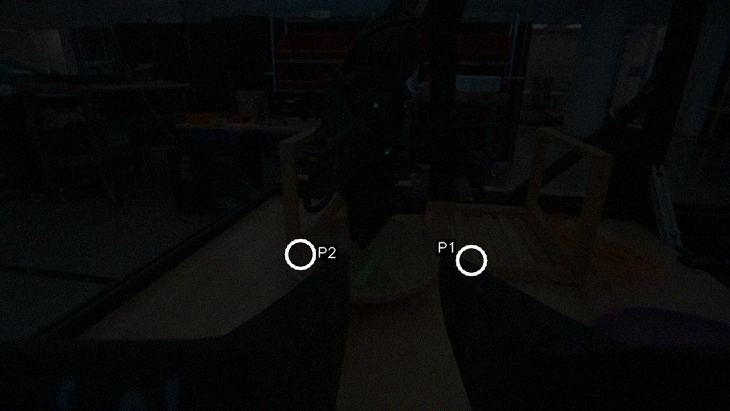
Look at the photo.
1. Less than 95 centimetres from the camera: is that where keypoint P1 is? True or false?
True.
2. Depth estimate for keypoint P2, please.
Roughly 49.7 centimetres.
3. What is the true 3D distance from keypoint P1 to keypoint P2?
Roughly 23.4 centimetres.
